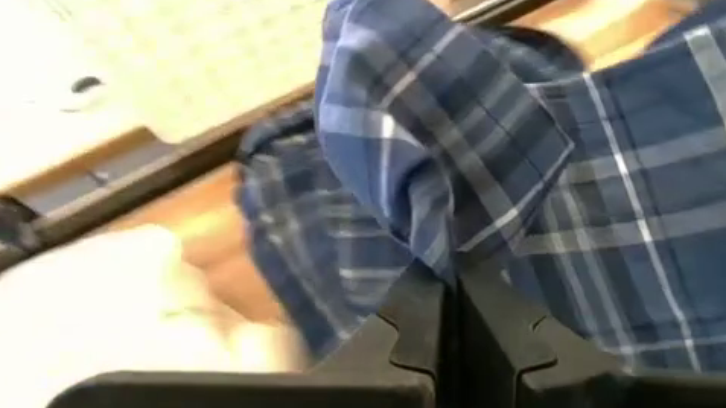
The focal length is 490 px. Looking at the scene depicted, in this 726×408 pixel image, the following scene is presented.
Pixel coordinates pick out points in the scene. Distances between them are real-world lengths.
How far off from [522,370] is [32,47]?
2.439 feet

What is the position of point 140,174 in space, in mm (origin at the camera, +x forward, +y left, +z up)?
(471, 204, 28)

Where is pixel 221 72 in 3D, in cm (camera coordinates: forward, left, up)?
(43.9, 12.3, 11.5)

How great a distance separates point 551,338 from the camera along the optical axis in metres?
0.065

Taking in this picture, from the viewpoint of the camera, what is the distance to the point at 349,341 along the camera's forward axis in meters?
0.067

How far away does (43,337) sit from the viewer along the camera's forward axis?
1.087 feet

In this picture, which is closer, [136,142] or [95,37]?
[95,37]

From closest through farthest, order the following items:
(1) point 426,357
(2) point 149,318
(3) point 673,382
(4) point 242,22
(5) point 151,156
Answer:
(3) point 673,382 → (1) point 426,357 → (2) point 149,318 → (4) point 242,22 → (5) point 151,156

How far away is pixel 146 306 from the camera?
12.54 inches

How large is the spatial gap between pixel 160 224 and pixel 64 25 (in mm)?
171

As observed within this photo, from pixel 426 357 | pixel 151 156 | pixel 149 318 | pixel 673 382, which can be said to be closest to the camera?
pixel 673 382

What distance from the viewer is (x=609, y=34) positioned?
1.549ft

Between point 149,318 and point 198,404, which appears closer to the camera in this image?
point 198,404

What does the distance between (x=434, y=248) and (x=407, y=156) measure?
0.074ft

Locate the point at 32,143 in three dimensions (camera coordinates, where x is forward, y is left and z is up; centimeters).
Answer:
(53.7, 34.2, 6.3)

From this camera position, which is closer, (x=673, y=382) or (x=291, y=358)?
(x=673, y=382)

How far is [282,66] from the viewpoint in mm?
460

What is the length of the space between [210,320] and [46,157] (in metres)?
0.318

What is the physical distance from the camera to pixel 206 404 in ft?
0.117

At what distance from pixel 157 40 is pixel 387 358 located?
396mm

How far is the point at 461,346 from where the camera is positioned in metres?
0.088

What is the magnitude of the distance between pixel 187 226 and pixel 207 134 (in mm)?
94

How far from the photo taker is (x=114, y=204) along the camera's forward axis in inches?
18.10
